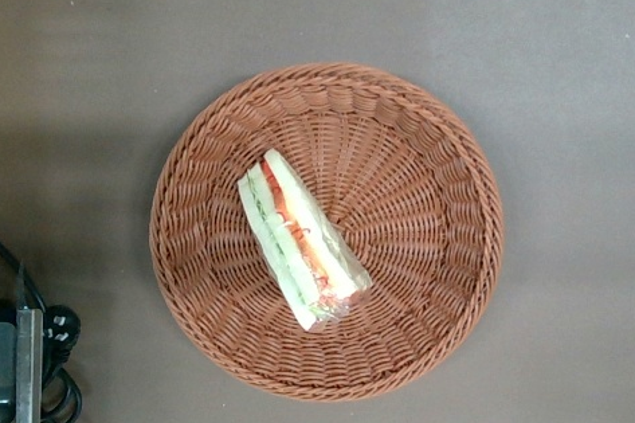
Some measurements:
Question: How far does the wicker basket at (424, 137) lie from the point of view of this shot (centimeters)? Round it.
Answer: Estimated at 43 centimeters.

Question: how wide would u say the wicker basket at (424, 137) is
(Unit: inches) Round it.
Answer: Somewhere near 12 inches.

